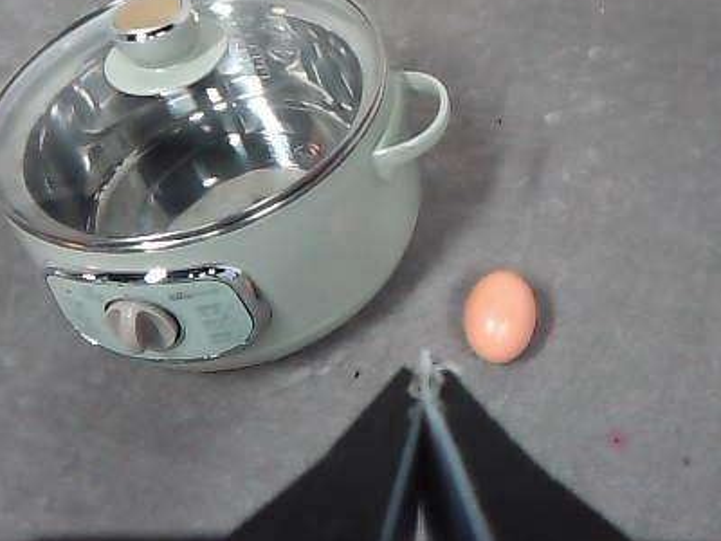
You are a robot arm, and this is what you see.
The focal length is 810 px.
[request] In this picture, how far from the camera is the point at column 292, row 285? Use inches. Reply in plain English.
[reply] The distance from the camera to the point at column 292, row 285 is 17.7 inches.
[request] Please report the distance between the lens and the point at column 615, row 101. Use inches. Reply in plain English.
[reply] The point at column 615, row 101 is at a depth of 23.5 inches.
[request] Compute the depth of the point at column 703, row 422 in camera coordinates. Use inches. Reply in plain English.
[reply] The z-distance from the camera to the point at column 703, row 422 is 17.1 inches.
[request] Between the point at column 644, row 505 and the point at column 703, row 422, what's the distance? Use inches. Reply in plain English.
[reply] Measured point to point, the point at column 644, row 505 and the point at column 703, row 422 are 2.3 inches apart.
